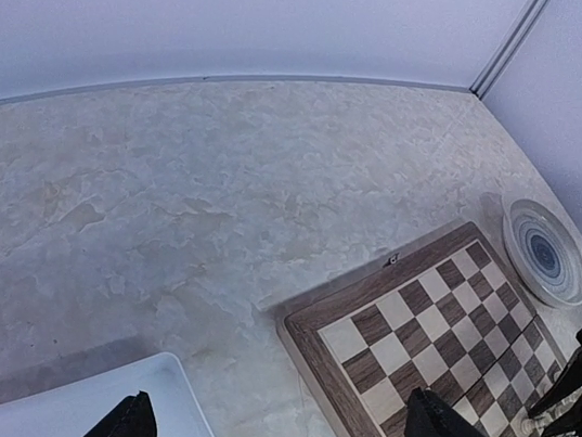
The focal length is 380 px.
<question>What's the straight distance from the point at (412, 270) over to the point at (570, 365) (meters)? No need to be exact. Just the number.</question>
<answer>0.19</answer>
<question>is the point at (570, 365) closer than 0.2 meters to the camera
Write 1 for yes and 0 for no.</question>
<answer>0</answer>
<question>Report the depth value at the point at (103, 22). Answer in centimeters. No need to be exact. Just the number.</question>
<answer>38</answer>
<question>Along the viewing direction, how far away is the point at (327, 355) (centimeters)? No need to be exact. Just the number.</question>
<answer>29</answer>
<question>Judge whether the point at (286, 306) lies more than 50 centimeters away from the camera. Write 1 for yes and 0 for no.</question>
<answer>0</answer>
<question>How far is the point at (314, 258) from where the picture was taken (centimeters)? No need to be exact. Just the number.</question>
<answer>37</answer>
